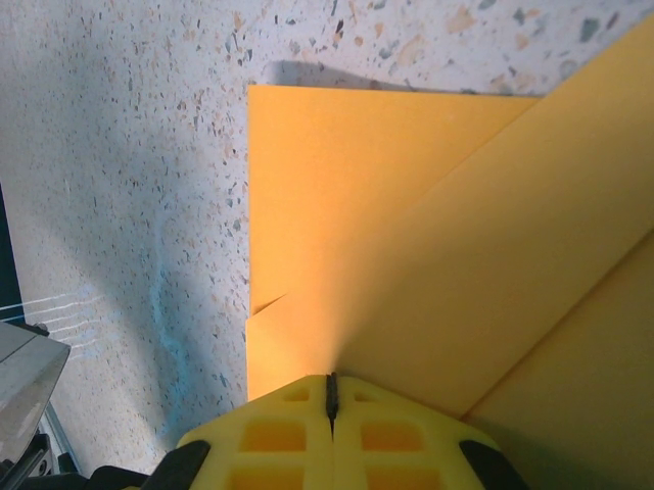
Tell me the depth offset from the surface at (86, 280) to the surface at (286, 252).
I'd say -16.2 cm.
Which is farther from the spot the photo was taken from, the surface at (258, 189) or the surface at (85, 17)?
The surface at (85, 17) is the more distant one.
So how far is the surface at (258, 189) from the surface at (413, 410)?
approx 6.2 cm
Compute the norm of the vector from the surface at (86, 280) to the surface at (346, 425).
Around 25.1 cm, point to point.
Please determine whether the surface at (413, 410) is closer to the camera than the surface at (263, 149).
yep
